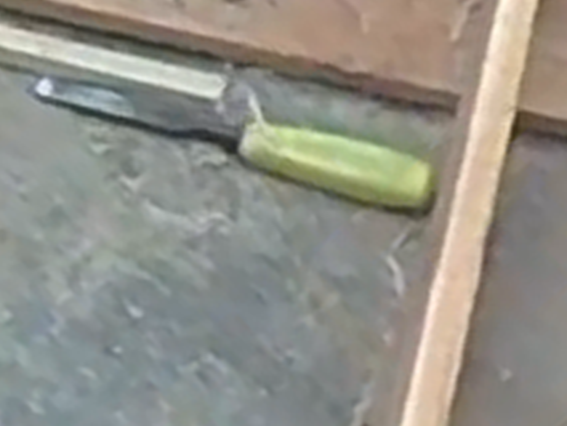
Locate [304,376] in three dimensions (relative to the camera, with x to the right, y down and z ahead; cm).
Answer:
(1.1, 8.6, 92.8)

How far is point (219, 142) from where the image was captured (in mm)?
988

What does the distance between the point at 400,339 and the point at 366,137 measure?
0.12m

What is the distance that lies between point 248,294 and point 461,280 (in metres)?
0.16

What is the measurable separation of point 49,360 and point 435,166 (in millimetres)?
236

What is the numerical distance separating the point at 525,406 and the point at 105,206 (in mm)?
250

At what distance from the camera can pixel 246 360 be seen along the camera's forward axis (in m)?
0.93

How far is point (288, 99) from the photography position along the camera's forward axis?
39.66 inches

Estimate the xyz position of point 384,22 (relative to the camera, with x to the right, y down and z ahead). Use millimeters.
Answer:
(58, -110, 1026)

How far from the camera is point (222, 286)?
0.95m

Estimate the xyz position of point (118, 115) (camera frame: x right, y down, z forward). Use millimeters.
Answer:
(-93, -55, 991)

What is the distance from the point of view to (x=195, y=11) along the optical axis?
1018 millimetres

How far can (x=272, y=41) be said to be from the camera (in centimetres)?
101.7

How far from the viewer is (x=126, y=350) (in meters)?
0.93

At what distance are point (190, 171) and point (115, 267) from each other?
0.07 metres

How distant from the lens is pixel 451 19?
3.378 ft

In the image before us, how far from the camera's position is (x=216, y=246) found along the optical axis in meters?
0.96
